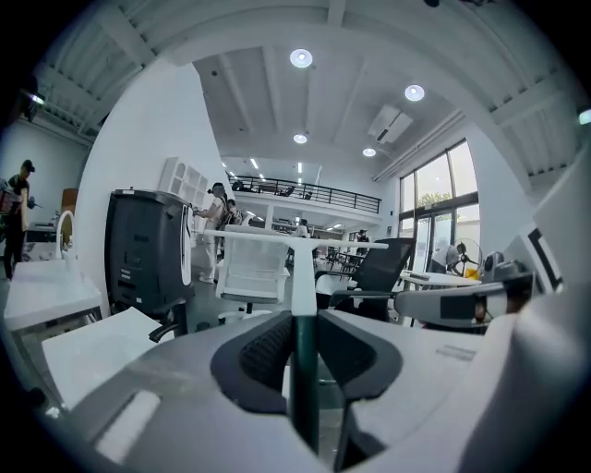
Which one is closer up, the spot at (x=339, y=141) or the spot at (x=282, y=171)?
The spot at (x=339, y=141)
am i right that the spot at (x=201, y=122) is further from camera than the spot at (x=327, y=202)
No
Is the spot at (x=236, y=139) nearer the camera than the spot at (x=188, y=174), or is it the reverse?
The spot at (x=188, y=174)
